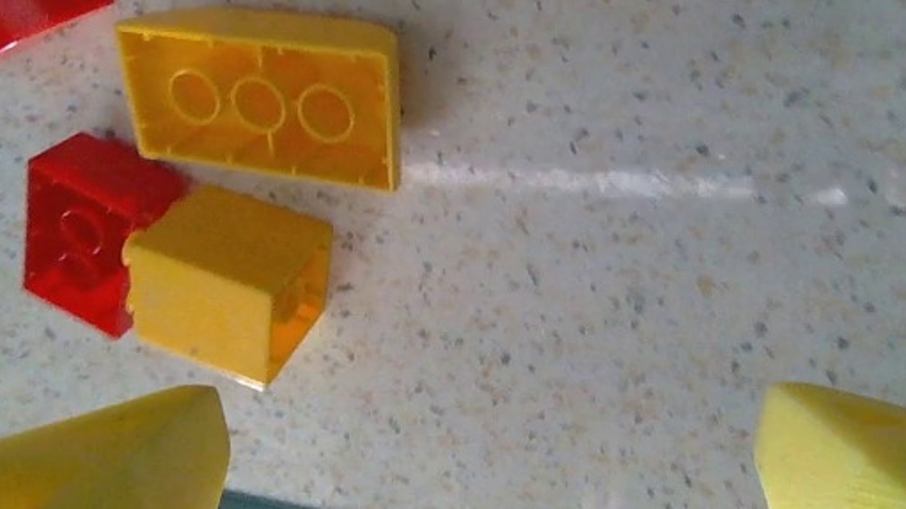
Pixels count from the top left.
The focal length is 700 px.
- Is the yellow brick at [231, 268] within reach for the gripper fingertips if they can only go 0.069 m in a straight line? True or false?
= false
- Horizontally in the frame, is the yellow lego at [277, 93] to the right or left of the hand?
= left
- With respect to the picture, does the yellow brick at [231, 268] head down or up to reach the yellow lego at [277, 93]?
= up
